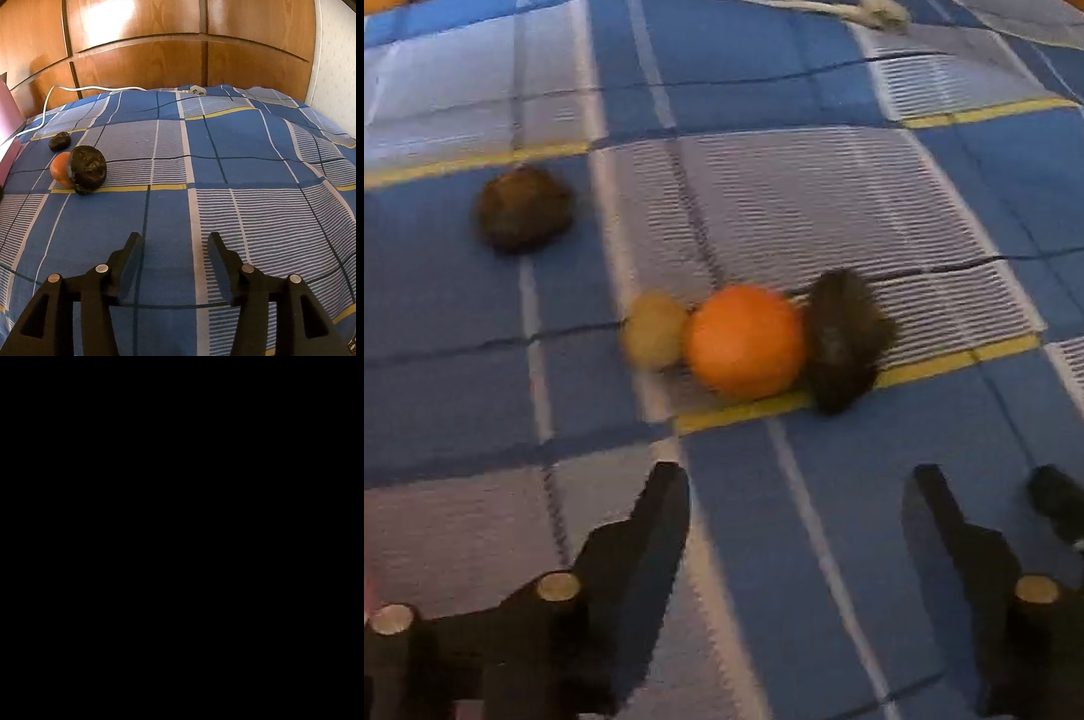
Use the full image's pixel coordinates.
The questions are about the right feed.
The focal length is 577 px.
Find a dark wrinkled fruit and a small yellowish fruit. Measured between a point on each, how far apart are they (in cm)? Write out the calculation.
Dark wrinkled fruit: pixel (843, 339), depth ≈ 18.3 cm
Small yellowish fruit: pixel (656, 330), depth ≈ 19.4 cm
Gap in the image plane ≈ 6.3 cm
Depth gap = 19.4 − 18.3 = 1.1 cm
Straight-line distance = √(gap in the image plane² + depth gap²) = √(6.3² + 1.1²) = 6.4 cm
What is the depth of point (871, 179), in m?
0.292
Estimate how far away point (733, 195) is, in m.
0.264
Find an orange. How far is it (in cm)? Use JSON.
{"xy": [745, 343], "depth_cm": 18.0}
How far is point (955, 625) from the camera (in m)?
0.077
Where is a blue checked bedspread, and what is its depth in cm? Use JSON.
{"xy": [893, 197], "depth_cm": 28.7}
